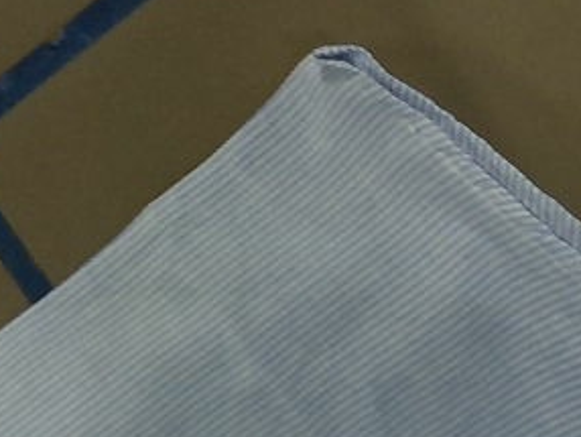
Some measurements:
### What's the z-distance of pixel (321, 293) from the camera? I need it in meters.
0.283

### What's the straight distance from pixel (72, 346) over to pixel (246, 403)? I need it in meters.
0.059

### distance camera pixel (246, 403)
I need it in meters.
0.291

### Estimate how far from the lens pixel (11, 350) is. I need it in meters.
0.306

